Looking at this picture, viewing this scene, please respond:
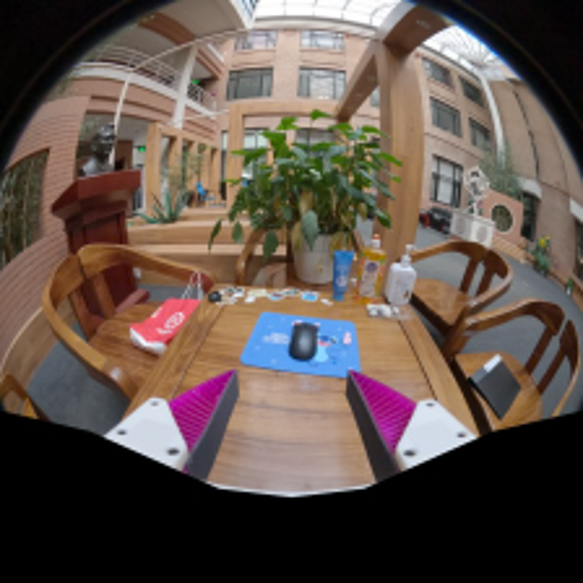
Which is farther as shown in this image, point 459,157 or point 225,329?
point 459,157

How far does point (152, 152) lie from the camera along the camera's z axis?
12.719ft

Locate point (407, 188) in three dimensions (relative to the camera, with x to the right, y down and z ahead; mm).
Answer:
(858, -760, 1413)

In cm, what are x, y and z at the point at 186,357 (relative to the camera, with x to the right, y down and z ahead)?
(-23.0, 14.6, 44.4)

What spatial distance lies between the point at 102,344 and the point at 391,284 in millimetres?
1090

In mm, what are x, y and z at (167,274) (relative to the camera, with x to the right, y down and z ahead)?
(-545, -72, 896)

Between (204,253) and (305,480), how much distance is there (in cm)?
174.0

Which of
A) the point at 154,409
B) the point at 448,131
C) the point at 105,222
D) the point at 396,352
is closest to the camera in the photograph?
the point at 154,409

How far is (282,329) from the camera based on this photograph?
561 millimetres

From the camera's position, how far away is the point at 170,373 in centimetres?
39.7

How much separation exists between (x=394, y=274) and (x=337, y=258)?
7.60 inches

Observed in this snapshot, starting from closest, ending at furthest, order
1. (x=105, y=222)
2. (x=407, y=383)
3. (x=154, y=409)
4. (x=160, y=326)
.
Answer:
(x=154, y=409) → (x=407, y=383) → (x=160, y=326) → (x=105, y=222)

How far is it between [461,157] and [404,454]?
8243mm

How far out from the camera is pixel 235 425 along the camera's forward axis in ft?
1.044

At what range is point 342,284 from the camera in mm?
682

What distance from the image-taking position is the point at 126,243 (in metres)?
1.378

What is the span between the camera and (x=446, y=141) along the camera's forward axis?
14.737 feet

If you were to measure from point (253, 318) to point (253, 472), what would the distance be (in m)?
0.402

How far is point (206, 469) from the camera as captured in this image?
7.3 cm

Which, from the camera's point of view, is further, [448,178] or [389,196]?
[448,178]

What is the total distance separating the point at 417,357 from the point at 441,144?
747.9cm

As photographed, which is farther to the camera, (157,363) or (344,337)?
(344,337)

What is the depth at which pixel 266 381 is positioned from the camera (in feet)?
1.358
